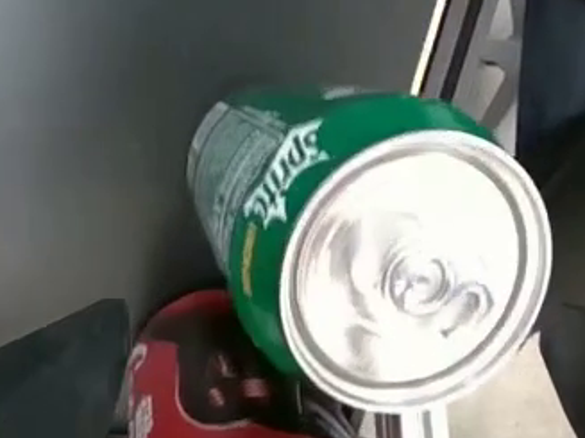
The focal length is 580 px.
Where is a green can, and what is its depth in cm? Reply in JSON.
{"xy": [373, 211], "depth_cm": 10.6}
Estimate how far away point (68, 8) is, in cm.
19.3
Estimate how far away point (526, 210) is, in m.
0.11
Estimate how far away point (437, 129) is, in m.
0.10
